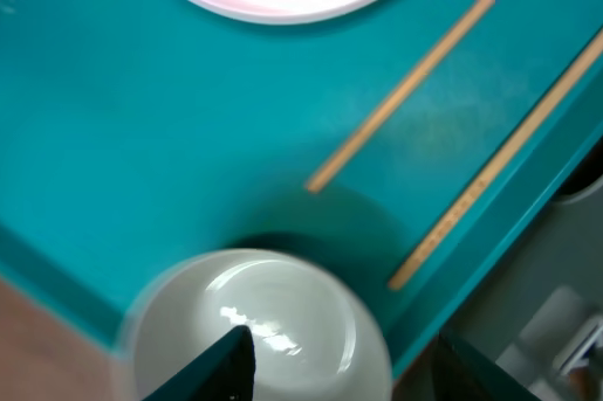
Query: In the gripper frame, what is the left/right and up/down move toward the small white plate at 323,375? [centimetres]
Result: left by 1.1 cm, down by 10.0 cm
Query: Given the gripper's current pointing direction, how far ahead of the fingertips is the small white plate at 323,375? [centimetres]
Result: 8.0 cm
